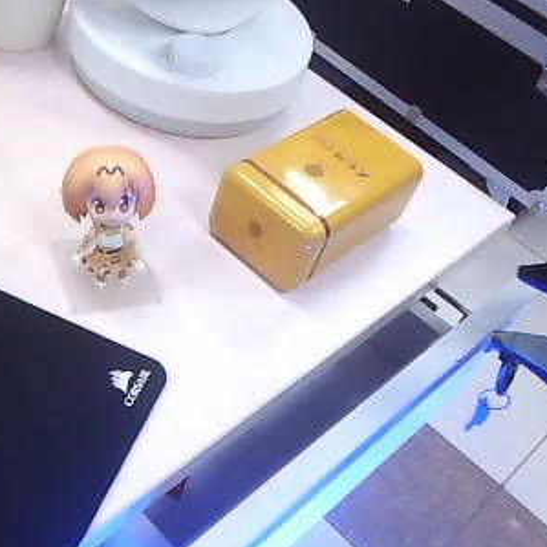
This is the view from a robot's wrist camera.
Against the small figurine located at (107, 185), is the yellow box located at (330, 185) positioned right or left in this shot? right
Quick check: is the yellow box located at (330, 185) too wide for fingers that open to 39mm? yes
